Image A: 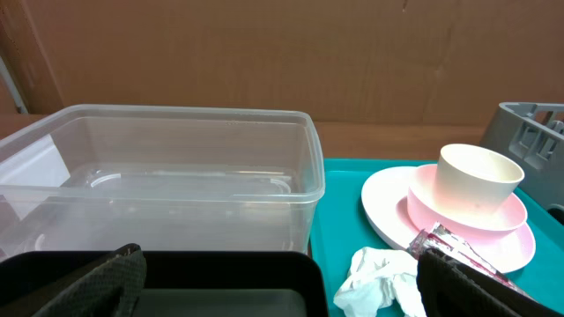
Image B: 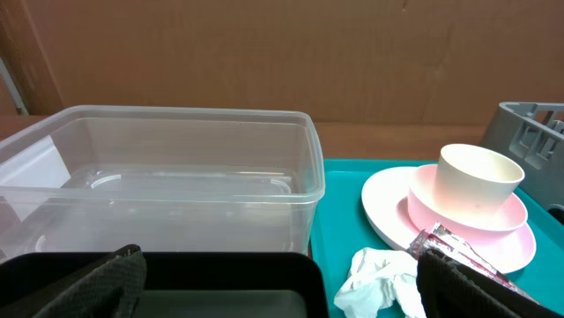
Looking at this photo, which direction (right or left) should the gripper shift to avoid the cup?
Left.
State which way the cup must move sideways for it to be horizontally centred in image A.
Left.
